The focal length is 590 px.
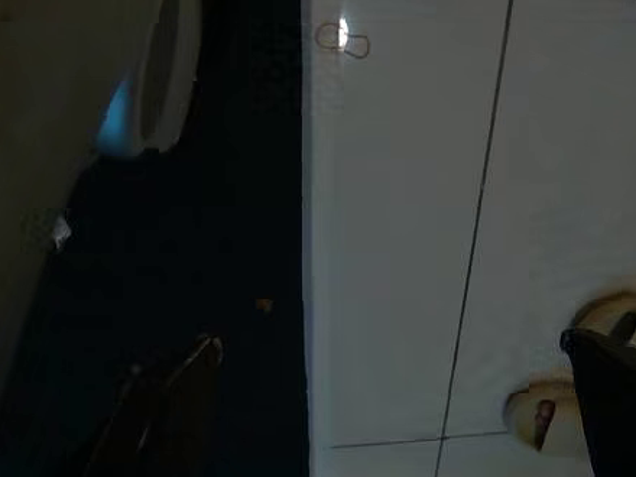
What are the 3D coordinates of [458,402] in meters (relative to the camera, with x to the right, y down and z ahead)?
(0.187, 0.218, 0.760)

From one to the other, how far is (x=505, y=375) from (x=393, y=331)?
172 mm

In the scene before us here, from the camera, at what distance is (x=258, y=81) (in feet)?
1.793

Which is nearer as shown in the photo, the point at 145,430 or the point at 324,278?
the point at 145,430

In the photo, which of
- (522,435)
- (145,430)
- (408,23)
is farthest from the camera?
(522,435)

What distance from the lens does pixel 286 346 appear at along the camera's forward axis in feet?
2.257

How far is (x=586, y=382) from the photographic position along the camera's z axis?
0.103 metres

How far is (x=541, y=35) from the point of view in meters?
0.555

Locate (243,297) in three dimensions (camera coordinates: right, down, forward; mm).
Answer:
(-81, 65, 646)

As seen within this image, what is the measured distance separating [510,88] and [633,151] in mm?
157

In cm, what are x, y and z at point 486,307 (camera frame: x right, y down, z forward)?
(20.3, 8.3, 69.4)

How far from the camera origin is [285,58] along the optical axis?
0.541m

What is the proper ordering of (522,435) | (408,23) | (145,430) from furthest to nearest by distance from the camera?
(522,435) > (408,23) > (145,430)

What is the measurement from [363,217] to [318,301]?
11.3cm

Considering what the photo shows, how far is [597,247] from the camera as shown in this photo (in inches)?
26.16

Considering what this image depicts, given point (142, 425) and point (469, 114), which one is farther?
point (469, 114)

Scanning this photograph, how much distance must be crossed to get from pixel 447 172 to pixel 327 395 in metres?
0.321

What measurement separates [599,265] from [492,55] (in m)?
0.288

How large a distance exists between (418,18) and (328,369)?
1.343 feet

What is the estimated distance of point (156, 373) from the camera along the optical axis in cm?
8.8

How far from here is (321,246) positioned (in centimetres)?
63.0

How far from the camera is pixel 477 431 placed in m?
0.784
